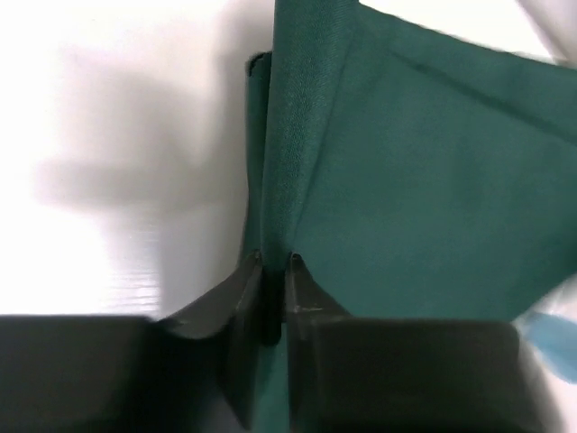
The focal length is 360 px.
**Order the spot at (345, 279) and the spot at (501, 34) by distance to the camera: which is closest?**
the spot at (345, 279)

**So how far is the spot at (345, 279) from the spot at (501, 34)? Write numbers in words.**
twenty-two centimetres

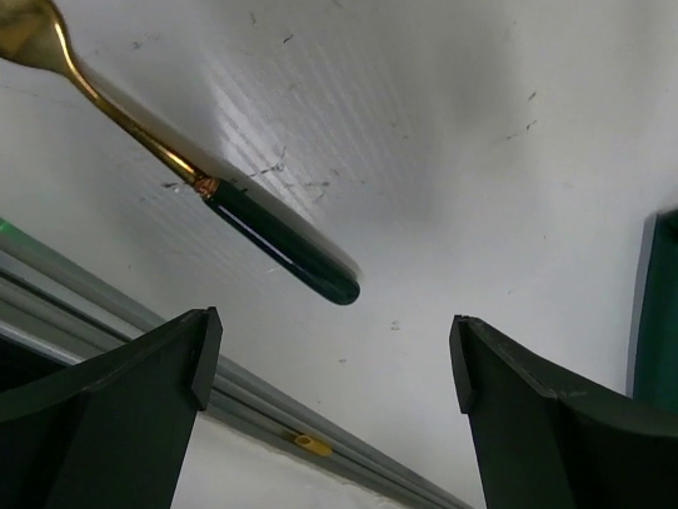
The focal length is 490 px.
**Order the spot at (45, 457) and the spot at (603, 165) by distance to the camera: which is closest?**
the spot at (45, 457)

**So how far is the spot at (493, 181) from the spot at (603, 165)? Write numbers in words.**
four centimetres

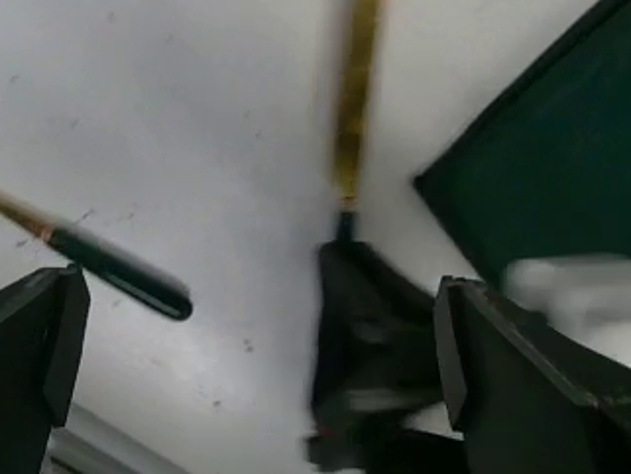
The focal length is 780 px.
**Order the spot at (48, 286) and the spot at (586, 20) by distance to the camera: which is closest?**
the spot at (48, 286)

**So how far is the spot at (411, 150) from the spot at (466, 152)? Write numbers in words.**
three centimetres

